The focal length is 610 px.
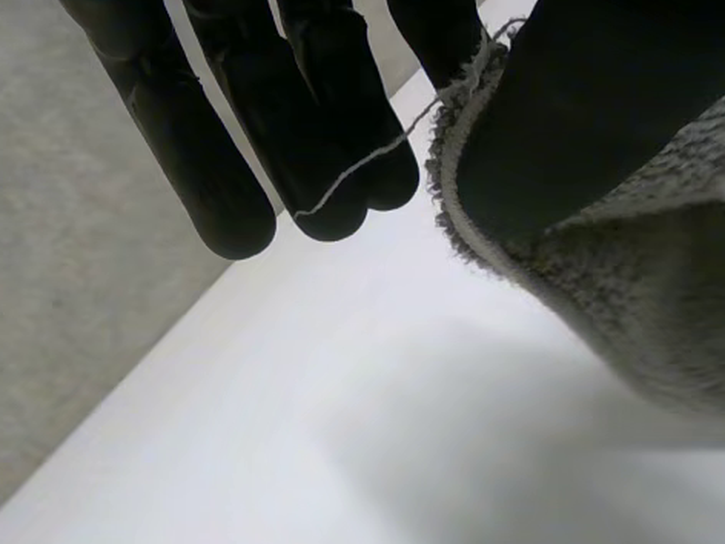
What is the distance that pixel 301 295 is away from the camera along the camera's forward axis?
475 mm

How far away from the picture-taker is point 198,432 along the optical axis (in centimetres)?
42.4

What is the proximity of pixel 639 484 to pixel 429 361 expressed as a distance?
0.129 m

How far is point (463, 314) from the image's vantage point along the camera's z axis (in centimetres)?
31.8

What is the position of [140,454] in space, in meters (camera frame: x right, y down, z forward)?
(-0.165, 0.136, 0.466)

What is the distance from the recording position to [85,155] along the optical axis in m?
0.596

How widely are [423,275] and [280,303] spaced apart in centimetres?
16.0

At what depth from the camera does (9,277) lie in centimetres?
58.3

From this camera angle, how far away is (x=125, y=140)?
610 millimetres

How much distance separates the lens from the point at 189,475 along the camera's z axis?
1.281ft

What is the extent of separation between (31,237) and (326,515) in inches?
17.69

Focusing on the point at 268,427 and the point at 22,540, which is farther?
the point at 22,540

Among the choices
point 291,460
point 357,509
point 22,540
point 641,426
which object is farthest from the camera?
point 22,540

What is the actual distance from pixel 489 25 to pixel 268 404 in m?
0.511

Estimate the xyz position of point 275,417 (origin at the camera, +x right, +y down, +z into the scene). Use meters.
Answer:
(-0.052, 0.087, 0.370)

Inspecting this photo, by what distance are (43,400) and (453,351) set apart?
0.480 m

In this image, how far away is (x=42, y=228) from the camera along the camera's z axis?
589 millimetres

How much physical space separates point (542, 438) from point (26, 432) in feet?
1.819

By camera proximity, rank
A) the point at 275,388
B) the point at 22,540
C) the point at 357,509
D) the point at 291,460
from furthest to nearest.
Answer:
the point at 22,540, the point at 275,388, the point at 291,460, the point at 357,509

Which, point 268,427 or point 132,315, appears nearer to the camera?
point 268,427

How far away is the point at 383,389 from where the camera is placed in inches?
12.59

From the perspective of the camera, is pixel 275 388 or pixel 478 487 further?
pixel 275 388

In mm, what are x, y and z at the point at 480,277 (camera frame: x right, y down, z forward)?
(65, 3, 330)
